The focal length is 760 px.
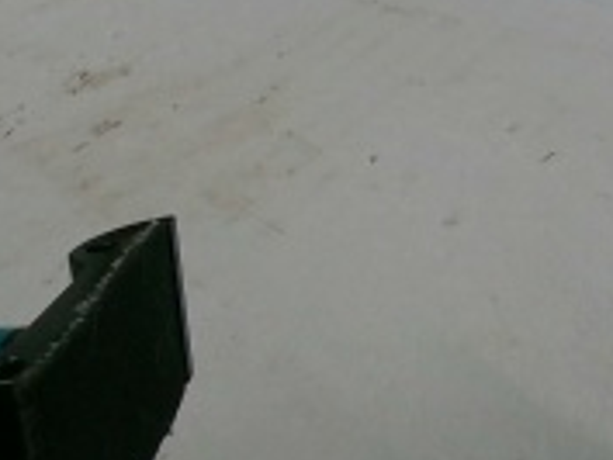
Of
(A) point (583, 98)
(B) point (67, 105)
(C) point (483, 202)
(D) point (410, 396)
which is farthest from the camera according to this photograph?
(B) point (67, 105)

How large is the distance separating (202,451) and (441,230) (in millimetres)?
71

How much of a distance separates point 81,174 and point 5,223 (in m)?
0.023

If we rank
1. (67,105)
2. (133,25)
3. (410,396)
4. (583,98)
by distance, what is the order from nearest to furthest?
(410,396), (583,98), (67,105), (133,25)

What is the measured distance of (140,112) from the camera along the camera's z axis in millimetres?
231

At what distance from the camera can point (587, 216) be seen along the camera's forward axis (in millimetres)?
167

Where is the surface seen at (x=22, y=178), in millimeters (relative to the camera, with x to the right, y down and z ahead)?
(-77, -14, 217)

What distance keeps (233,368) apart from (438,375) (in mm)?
42

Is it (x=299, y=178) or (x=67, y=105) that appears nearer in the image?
(x=299, y=178)

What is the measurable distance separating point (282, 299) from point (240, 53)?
109mm

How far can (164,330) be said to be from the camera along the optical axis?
0.096m

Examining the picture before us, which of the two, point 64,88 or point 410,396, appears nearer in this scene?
point 410,396

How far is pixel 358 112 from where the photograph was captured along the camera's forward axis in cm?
21.2

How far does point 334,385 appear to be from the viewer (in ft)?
0.484

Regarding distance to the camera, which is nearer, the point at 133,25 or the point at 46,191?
the point at 46,191

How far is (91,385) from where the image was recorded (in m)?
0.077

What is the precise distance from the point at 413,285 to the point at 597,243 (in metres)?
0.042

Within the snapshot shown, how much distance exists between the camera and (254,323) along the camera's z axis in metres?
0.163

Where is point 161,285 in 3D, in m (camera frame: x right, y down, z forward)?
(-0.018, 0.007, 0.095)

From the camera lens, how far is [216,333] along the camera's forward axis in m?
0.163

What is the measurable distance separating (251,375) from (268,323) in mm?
13

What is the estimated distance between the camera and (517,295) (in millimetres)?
155

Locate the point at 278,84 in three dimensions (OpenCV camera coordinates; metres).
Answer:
(-0.008, -0.044, 0.229)
